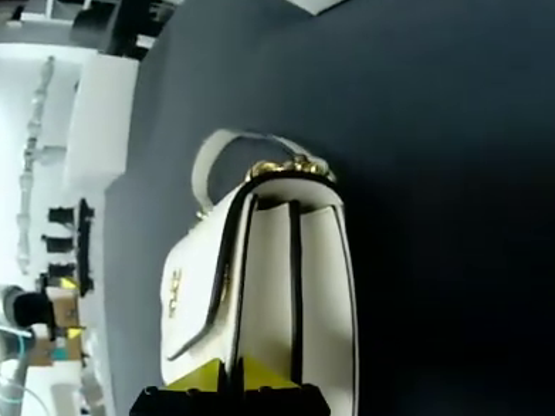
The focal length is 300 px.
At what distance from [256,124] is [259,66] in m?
0.060

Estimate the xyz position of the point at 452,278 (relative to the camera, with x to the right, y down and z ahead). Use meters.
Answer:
(0.086, 0.031, 0.126)

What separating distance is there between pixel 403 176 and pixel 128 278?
0.561 m

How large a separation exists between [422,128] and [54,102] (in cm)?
353.7

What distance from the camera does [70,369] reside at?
7.580ft

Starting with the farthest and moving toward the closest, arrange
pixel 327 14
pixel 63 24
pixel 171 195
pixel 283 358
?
pixel 63 24 > pixel 171 195 > pixel 327 14 > pixel 283 358

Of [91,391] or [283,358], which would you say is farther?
[91,391]

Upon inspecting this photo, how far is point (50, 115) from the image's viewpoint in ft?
7.958

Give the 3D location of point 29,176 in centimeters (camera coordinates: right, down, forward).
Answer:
(-176.8, -29.3, 162.9)

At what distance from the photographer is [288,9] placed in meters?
0.234

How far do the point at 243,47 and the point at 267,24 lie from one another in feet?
0.132

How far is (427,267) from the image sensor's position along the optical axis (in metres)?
0.136

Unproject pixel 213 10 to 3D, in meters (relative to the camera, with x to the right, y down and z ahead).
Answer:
(-0.076, -0.285, 0.356)

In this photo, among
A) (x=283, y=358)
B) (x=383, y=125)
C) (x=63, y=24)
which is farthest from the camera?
(x=63, y=24)

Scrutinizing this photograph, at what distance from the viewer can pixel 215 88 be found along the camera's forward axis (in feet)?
1.056

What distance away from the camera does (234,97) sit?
28.7 cm

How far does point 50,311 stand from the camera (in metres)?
0.449

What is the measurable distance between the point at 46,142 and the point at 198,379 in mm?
3373

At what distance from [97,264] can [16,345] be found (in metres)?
0.446

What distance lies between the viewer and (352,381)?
117 mm

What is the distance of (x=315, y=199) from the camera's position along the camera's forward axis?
14.5 centimetres

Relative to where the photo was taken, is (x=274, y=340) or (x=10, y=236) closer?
(x=274, y=340)
